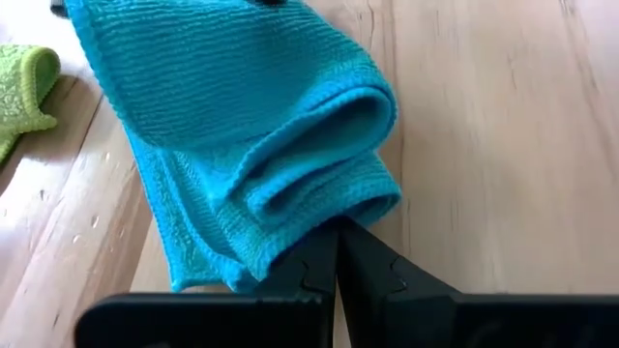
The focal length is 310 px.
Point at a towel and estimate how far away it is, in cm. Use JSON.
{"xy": [250, 96], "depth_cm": 9.4}
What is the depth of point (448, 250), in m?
0.111
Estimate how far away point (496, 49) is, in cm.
14.6
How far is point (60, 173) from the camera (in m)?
0.135
